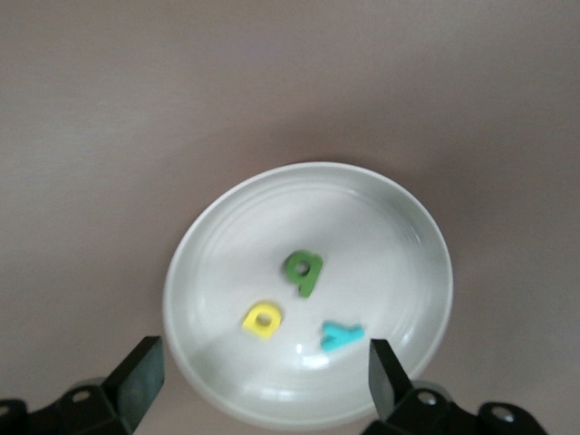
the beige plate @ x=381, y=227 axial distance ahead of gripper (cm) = 9.2
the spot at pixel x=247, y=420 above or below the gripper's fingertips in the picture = below
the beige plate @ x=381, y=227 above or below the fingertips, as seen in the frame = above
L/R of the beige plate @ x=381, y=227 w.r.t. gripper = right
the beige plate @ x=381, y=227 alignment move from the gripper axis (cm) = right 7.5; up 4.3
